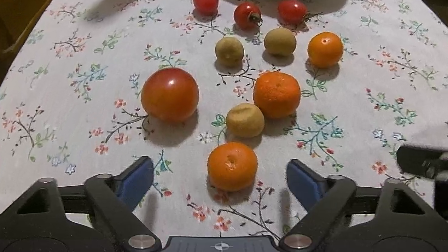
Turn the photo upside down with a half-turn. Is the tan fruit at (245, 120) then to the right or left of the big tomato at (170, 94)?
left
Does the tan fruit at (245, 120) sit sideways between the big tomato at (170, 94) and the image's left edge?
no
